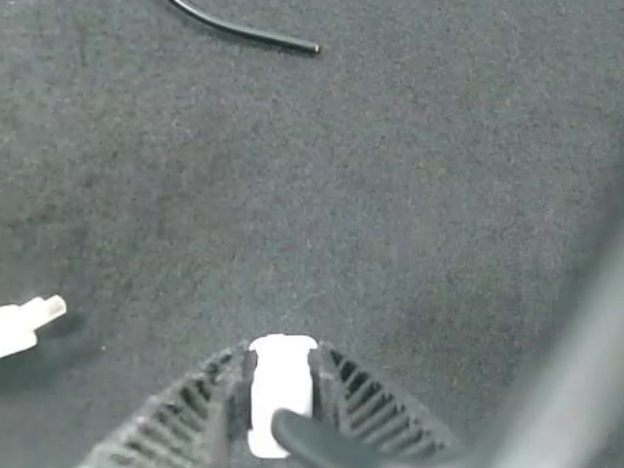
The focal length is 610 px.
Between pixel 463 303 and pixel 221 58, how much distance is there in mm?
116

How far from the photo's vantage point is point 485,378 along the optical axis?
0.625 ft

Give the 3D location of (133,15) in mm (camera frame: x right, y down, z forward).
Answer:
(-62, -75, 216)

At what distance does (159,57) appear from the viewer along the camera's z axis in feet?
0.70

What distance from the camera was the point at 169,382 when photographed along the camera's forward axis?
0.621 feet

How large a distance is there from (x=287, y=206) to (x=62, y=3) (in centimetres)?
10.6

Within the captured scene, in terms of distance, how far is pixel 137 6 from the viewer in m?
0.22

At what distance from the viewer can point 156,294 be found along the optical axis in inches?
7.69

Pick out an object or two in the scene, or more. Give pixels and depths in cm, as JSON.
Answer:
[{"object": "small white plug", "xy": [283, 375], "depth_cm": 11.8}]

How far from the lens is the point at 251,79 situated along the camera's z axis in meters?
0.21

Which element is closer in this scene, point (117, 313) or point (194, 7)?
point (117, 313)

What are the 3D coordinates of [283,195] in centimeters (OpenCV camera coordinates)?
(-0.9, -1.3, 20.3)

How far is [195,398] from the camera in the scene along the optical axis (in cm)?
10.3

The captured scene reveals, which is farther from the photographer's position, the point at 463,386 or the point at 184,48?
the point at 184,48

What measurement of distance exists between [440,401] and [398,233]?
55 millimetres

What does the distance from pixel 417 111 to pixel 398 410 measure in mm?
131

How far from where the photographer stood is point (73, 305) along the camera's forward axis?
0.19m
